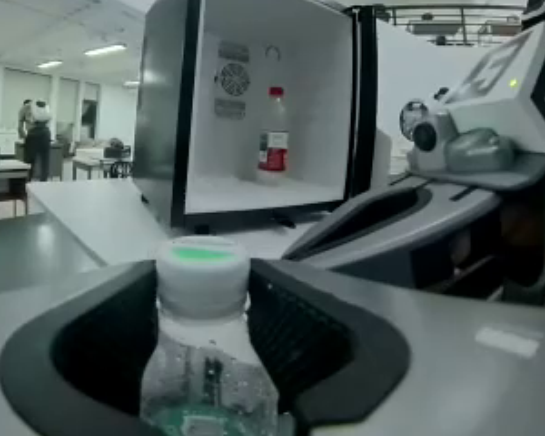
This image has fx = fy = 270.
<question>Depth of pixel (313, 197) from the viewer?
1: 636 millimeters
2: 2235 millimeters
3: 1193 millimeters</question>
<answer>1: 636 millimeters</answer>
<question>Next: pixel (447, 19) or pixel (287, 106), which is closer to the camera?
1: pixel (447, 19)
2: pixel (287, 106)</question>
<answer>2: pixel (287, 106)</answer>
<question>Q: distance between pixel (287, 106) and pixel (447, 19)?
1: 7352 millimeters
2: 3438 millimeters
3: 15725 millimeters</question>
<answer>1: 7352 millimeters</answer>
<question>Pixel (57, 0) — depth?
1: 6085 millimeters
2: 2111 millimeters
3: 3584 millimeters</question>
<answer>2: 2111 millimeters</answer>
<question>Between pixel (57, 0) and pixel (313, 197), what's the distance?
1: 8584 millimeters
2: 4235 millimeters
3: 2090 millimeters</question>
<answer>2: 4235 millimeters</answer>
